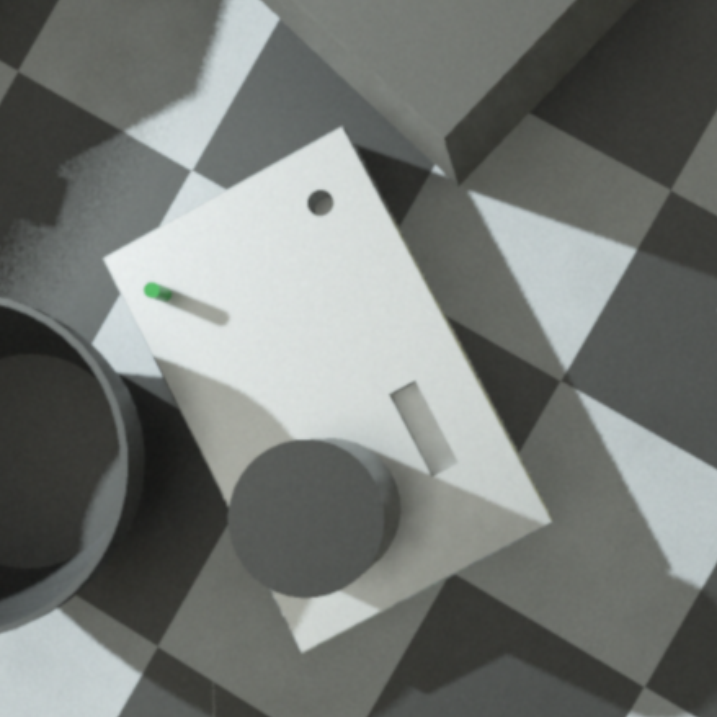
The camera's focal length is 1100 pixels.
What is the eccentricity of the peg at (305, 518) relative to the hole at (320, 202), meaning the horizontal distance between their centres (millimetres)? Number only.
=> 79
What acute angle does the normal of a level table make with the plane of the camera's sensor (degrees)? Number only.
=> 80
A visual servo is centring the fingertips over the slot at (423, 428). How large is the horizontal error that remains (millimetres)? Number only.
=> 31
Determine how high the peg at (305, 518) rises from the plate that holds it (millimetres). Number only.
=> 31
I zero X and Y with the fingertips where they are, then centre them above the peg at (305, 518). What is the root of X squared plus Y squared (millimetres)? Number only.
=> 27
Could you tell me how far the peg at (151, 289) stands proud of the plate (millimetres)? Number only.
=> 10
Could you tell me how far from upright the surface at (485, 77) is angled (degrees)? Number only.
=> 89
